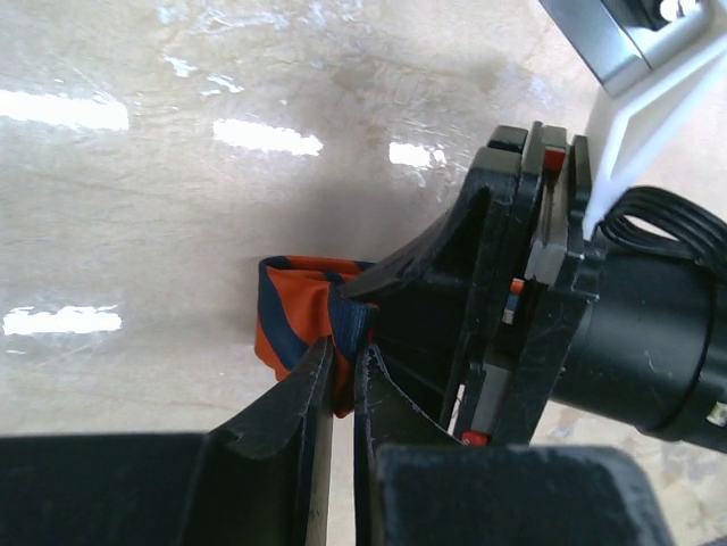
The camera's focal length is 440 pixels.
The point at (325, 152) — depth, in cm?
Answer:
I'd estimate 19.5 cm.
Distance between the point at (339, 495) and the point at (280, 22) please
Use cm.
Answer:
Somewhere around 22.7 cm.
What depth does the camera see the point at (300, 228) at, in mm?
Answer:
The camera is 197 mm from the point at (300, 228).
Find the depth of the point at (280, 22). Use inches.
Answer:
The camera is 7.0 in from the point at (280, 22).
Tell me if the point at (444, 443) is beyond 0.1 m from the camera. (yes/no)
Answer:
no
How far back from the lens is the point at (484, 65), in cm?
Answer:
It's 21.6 cm away.
